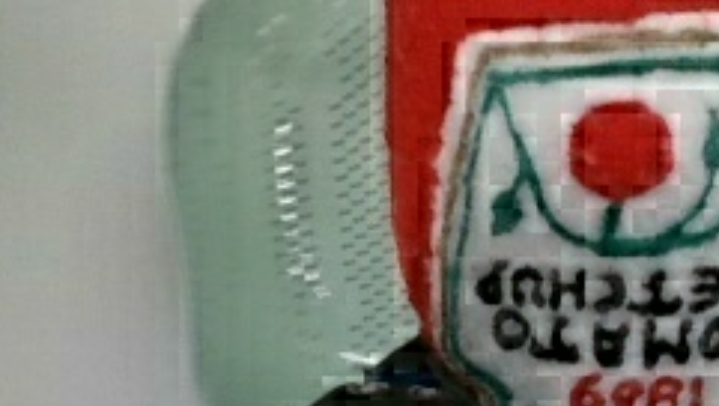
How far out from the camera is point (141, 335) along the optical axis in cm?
41.2

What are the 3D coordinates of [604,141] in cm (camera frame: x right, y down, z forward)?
(3.2, -0.8, 12.0)

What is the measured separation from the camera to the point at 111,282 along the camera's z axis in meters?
0.414

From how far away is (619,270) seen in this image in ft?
0.399

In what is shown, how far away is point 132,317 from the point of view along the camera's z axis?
413 millimetres

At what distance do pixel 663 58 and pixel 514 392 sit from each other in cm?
4.9

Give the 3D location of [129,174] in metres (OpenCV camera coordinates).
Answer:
(-0.101, -0.012, 0.413)

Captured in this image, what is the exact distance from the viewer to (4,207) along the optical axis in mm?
418

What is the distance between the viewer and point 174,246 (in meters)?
0.412

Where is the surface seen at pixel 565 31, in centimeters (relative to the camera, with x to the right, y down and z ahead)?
(2.7, -2.3, 12.1)

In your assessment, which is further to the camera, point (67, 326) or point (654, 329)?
point (67, 326)

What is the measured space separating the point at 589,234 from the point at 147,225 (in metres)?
0.317

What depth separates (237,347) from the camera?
0.409 metres

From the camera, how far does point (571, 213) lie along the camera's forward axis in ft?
0.399

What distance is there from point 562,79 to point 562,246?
0.073ft

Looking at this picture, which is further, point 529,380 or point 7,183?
point 7,183

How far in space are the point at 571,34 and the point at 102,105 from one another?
324 millimetres

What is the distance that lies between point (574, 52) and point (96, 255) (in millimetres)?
330

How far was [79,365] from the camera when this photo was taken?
0.412m
